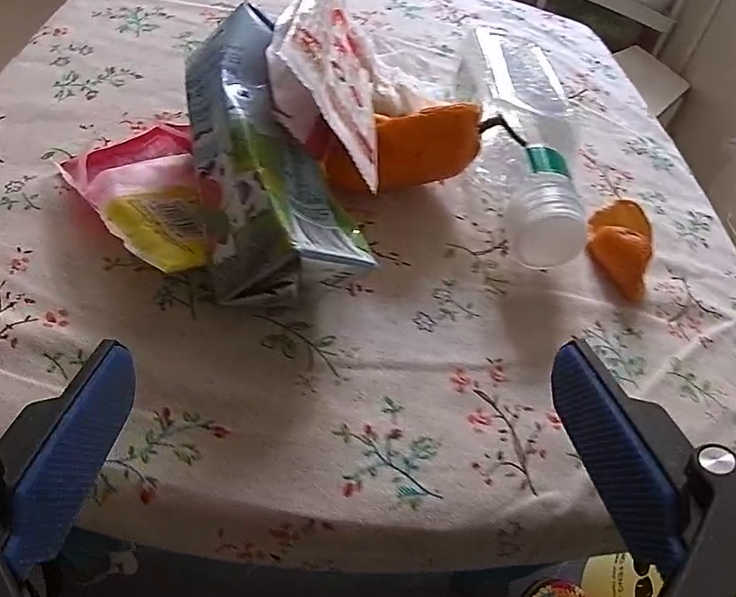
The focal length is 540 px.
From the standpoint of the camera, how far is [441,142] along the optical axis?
244 millimetres

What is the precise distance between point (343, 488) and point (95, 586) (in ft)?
1.509

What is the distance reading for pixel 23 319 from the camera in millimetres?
172

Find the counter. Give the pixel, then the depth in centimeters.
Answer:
[308, 398], 19.3 centimeters

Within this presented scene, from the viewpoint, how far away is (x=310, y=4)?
0.203 meters

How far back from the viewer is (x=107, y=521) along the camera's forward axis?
0.498 feet

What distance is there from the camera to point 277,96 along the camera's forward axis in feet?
0.598

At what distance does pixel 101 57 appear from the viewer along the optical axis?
0.273 meters

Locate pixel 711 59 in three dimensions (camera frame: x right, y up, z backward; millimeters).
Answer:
(774, 482, -933)

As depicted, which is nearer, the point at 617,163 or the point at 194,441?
the point at 194,441

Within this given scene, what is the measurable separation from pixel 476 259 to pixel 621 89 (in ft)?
0.994

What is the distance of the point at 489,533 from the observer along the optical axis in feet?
0.598

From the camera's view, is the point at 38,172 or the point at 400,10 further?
the point at 400,10

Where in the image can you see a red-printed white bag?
[330, 59]

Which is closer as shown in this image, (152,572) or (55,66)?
(55,66)

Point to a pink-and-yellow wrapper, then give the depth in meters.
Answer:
(146, 209), 0.198 meters

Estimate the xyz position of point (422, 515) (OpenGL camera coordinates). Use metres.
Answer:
(0.019, -0.076, -0.177)

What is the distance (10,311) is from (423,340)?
16.5cm

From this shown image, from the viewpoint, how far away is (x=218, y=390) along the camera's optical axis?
18.4cm

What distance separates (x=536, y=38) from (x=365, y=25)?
0.605 feet
